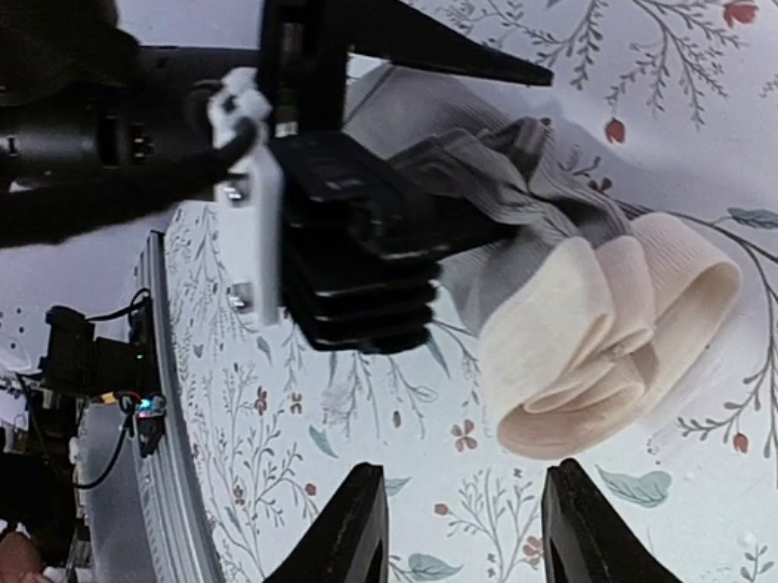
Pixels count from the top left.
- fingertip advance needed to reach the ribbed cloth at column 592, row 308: 35 mm
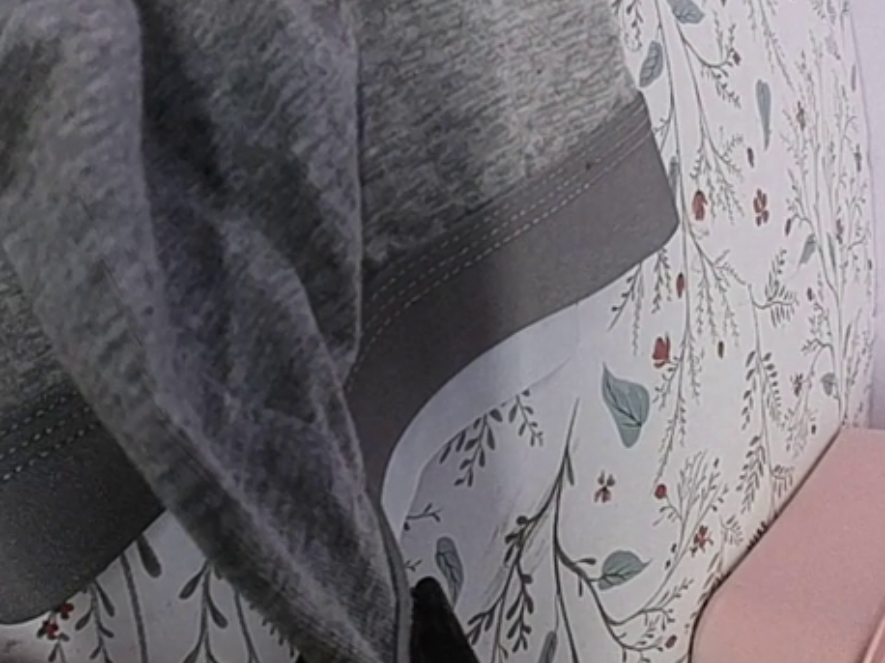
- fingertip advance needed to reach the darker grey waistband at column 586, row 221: 49 mm
